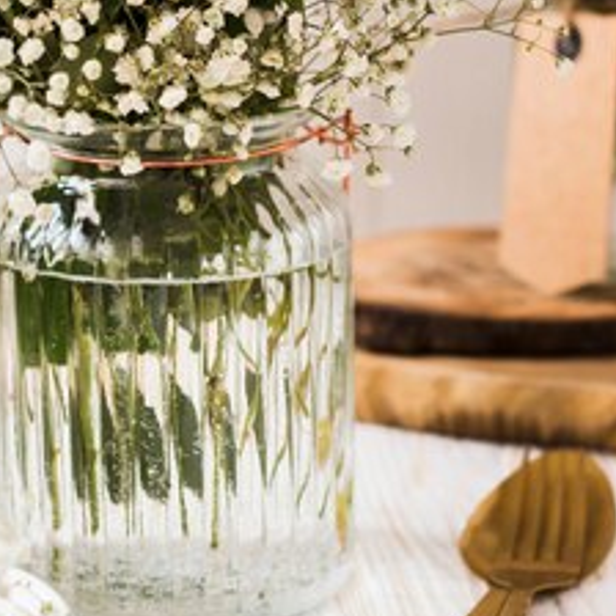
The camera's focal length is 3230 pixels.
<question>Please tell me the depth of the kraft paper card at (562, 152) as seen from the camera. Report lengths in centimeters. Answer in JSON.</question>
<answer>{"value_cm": 119.1}</answer>
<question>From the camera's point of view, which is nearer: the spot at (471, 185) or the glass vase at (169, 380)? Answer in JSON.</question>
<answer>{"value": "glass vase at (169, 380)"}</answer>
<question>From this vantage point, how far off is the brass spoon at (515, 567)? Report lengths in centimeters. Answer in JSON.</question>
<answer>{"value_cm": 100.1}</answer>
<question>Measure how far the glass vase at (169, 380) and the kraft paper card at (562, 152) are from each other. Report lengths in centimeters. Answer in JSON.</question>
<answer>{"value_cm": 29.7}</answer>
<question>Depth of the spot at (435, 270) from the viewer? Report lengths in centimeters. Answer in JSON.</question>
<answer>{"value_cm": 121.6}</answer>
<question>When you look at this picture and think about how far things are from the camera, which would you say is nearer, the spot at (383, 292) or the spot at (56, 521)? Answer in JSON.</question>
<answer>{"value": "spot at (56, 521)"}</answer>
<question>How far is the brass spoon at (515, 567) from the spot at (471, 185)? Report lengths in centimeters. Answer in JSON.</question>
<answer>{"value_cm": 32.8}</answer>
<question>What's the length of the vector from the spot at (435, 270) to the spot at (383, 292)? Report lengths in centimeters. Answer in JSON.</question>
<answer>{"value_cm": 4.4}</answer>
